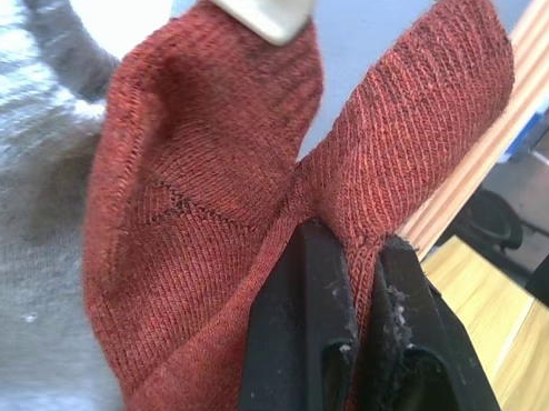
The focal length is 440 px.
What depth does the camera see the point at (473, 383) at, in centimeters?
6.0
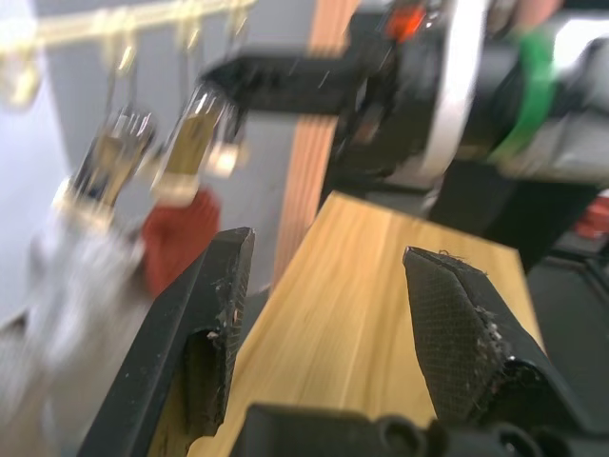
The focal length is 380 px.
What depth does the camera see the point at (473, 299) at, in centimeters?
7.1
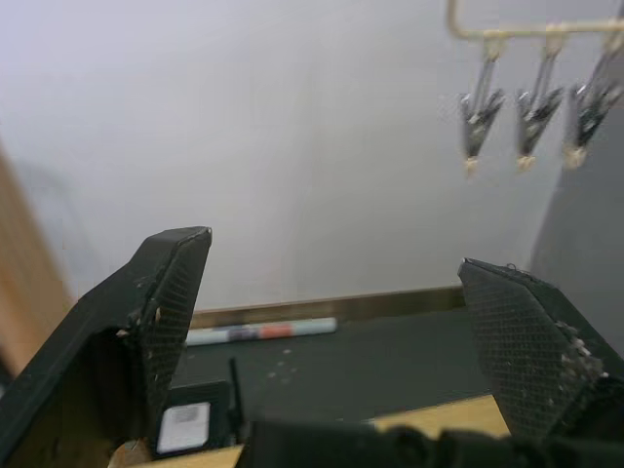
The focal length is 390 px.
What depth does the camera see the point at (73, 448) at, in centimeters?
6.2
